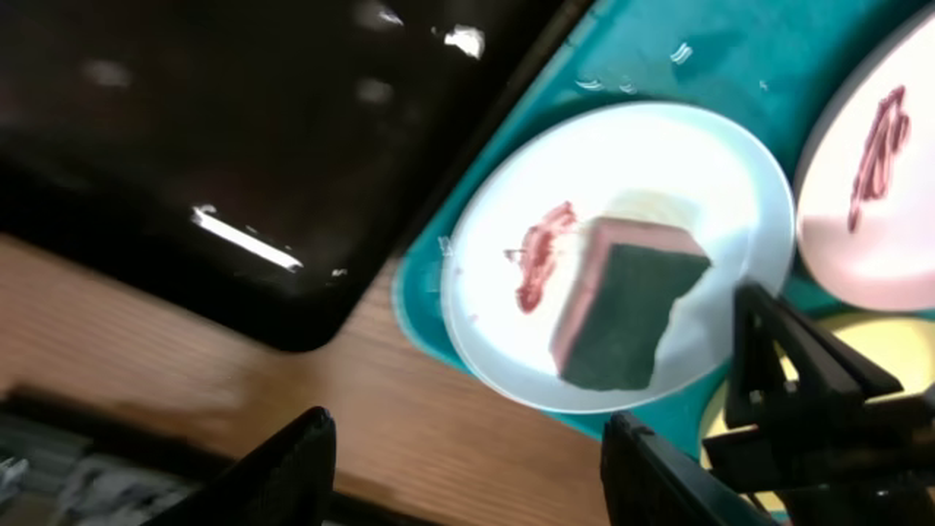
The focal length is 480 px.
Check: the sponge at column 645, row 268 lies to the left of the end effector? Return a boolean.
False
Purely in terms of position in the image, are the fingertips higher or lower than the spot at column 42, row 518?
Higher
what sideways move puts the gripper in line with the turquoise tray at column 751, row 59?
5 inches to the right
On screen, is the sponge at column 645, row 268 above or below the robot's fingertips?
Above
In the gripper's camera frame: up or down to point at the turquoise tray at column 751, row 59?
Up
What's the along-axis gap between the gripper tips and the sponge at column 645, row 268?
Approx. 5 inches
